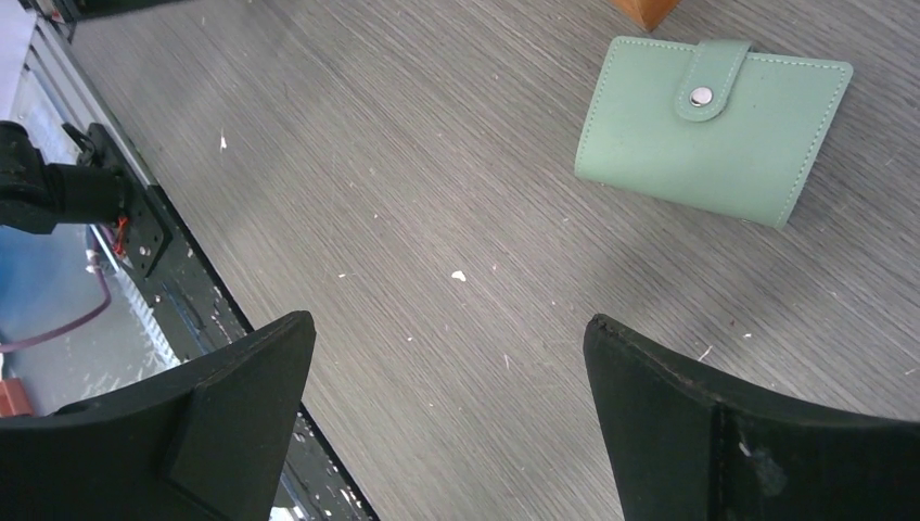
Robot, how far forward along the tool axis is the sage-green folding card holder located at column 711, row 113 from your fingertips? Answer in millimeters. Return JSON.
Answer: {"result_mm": 111}
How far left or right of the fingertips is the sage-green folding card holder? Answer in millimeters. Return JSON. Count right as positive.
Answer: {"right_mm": 123}
